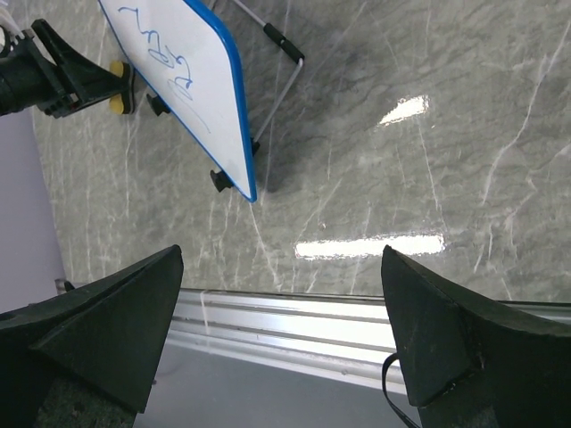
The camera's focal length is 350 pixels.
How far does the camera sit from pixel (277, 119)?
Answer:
37.3 cm.
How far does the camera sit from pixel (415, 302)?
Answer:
10.5 cm.
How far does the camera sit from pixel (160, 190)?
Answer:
51.2 cm.
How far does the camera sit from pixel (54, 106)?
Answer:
44.5 cm.
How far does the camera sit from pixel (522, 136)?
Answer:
25.1 cm.
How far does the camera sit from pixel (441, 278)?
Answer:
10.5 cm.
